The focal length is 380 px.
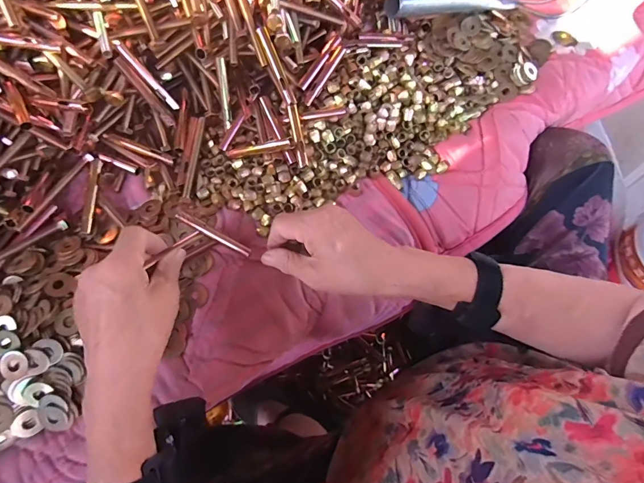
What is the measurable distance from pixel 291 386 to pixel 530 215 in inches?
21.15

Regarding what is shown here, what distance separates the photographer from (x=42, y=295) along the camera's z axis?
0.357 m

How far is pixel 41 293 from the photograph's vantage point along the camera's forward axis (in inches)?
14.08

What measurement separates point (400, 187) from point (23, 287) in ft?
1.308

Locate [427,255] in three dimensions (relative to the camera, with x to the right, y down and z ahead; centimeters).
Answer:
(9.1, 1.2, 33.0)

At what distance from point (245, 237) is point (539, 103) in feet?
1.278

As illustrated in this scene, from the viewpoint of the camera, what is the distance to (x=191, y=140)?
430 mm

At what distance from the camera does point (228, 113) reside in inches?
16.93

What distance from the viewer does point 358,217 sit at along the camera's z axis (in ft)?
1.378

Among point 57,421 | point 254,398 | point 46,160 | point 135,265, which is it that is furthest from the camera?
point 254,398

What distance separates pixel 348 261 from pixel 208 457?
0.245 meters

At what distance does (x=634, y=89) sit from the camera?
0.567 m

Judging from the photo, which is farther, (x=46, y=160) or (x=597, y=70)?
(x=597, y=70)

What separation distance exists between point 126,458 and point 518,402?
0.896ft

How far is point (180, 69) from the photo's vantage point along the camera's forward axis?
440mm

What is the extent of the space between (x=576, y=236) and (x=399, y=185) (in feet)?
0.692

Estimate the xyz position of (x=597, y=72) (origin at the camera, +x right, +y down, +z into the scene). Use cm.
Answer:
(35.9, -22.1, 48.9)

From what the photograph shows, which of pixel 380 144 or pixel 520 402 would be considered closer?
pixel 520 402

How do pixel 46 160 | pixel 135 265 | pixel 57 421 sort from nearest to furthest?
pixel 135 265 < pixel 57 421 < pixel 46 160

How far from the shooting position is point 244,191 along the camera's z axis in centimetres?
42.2

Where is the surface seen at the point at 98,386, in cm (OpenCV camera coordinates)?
(-15.2, 9.8, 26.0)

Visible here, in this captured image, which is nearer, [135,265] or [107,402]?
[107,402]

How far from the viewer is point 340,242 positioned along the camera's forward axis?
318 millimetres
